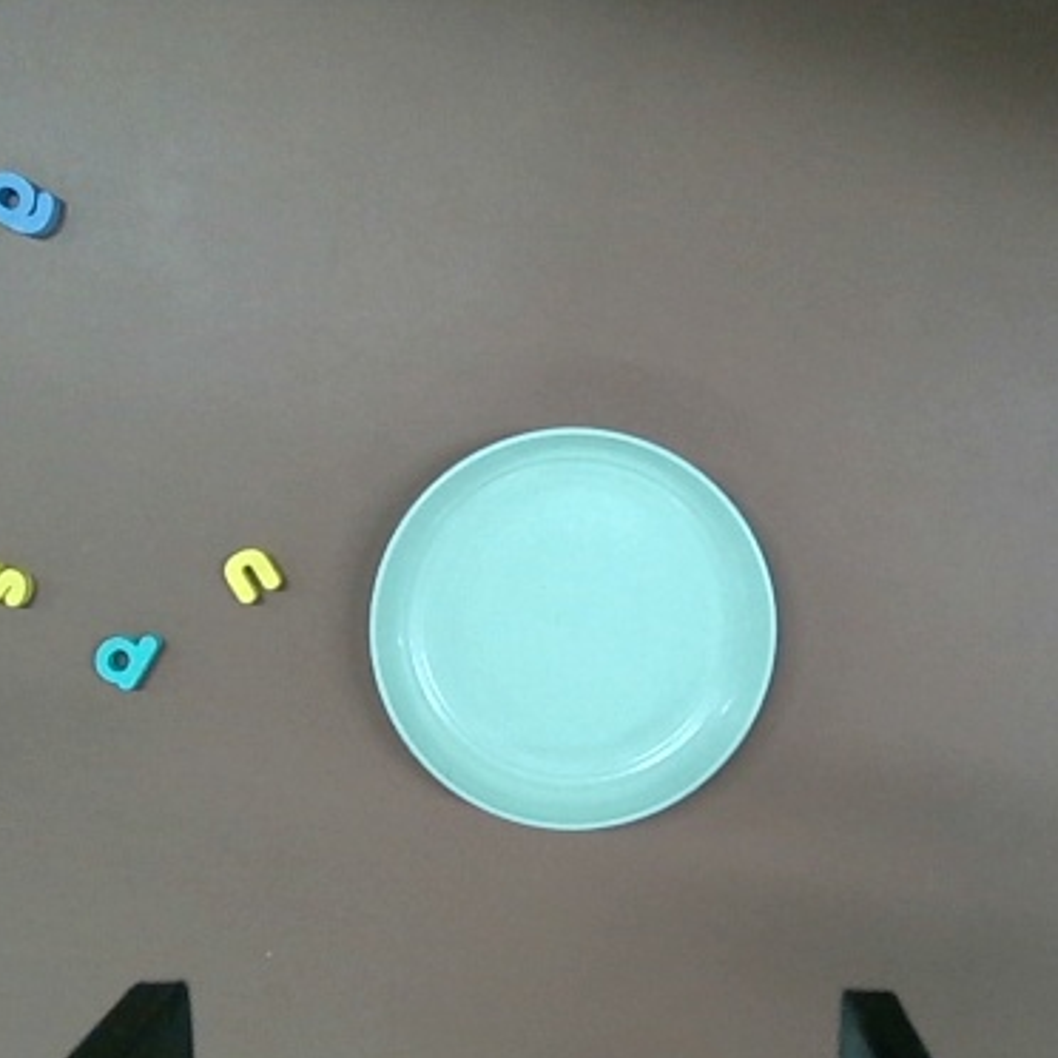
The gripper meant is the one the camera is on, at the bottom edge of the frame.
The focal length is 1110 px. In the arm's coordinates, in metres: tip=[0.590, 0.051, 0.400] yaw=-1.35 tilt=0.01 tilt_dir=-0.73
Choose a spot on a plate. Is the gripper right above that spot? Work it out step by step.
Plate: at (575, 592)
Going straight down, the gripper lands at: (562, 645)
Error right in the picture ≈ 0.007 m
Error up in the picture ≈ 0.027 m
Picture right, in the arm's axes = (cos(yaw), sin(yaw)) = (cos(-1.35), sin(-1.35)) = (0.219, -0.976)
Picture up, in the arm's axes = (-sin(yaw), cos(yaw)) = (0.976, 0.219)
Move = error right × picture right + error up × picture up = 0.007 × (0.219, -0.976) + 0.027 × (0.976, 0.219) = (0.028, -0.001) m
Target = tip + move = (0.590, 0.051) + (0.028, -0.001) = (0.618, 0.050) m
Distance to move = √(0.028² + (-0.001)²) = 0.028 m
Lined up (within 0.02 m)? 0.028 ≥ 0.02, so no
